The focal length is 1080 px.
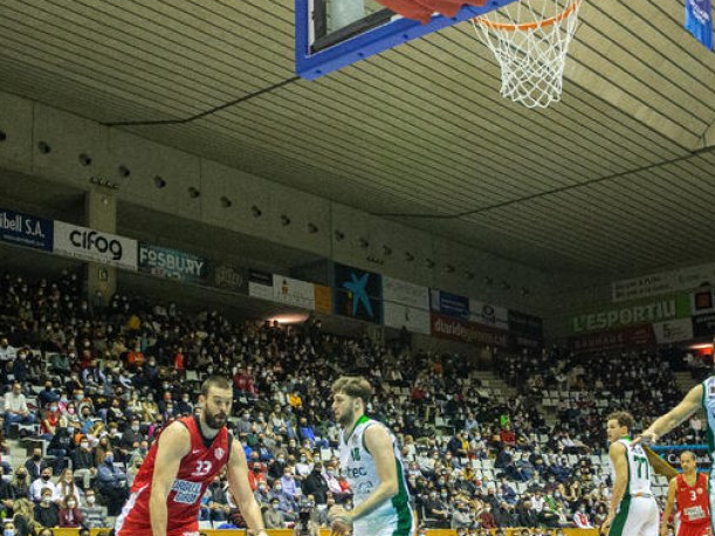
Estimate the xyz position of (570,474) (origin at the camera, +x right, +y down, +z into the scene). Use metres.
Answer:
(5.77, 5.60, 29.23)

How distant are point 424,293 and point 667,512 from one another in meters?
22.2

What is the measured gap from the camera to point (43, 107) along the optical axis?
78.8ft

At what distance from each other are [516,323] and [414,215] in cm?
828

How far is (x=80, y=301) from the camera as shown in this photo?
24.9 metres

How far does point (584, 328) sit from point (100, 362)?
2302cm

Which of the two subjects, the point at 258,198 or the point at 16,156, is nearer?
the point at 16,156

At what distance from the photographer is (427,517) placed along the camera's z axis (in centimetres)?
2206

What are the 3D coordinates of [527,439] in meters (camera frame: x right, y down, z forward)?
(4.91, 4.96, 31.22)

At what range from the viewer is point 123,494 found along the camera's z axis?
16865mm

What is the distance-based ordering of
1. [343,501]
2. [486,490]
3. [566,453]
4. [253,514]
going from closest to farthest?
[253,514] → [343,501] → [486,490] → [566,453]

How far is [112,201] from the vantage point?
25647 millimetres

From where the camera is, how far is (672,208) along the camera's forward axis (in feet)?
103

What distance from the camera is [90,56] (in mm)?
20817

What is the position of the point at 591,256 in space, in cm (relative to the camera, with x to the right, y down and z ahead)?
(800, -37, 3718)

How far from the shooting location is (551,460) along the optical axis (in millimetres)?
29752

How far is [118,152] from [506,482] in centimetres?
1253

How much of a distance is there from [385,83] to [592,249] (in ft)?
53.5

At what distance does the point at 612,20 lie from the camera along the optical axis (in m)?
20.0

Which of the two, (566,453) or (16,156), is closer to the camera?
(16,156)

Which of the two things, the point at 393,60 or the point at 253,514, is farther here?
the point at 393,60

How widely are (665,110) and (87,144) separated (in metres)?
13.0

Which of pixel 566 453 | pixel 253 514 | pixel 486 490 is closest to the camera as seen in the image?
pixel 253 514
